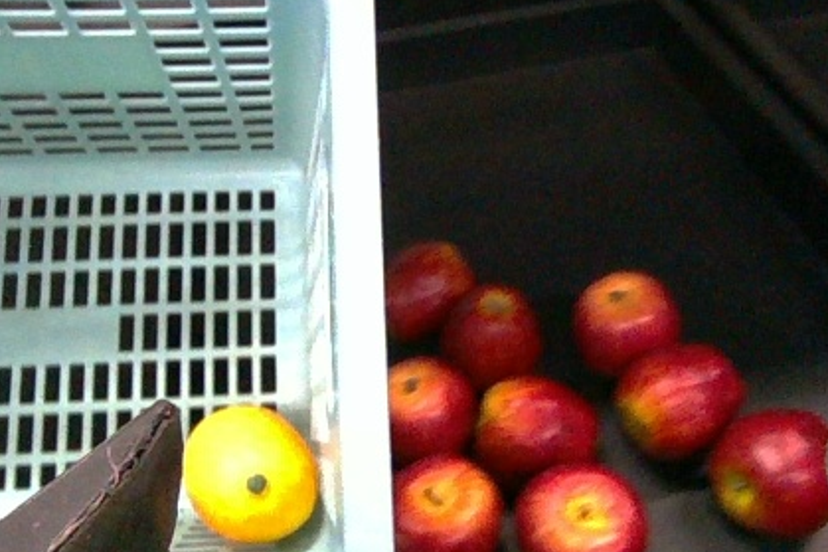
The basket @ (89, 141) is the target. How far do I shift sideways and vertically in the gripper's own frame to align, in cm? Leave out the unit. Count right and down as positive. [-20.4, 9.2]
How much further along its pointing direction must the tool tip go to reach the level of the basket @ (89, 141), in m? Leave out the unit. 0.334
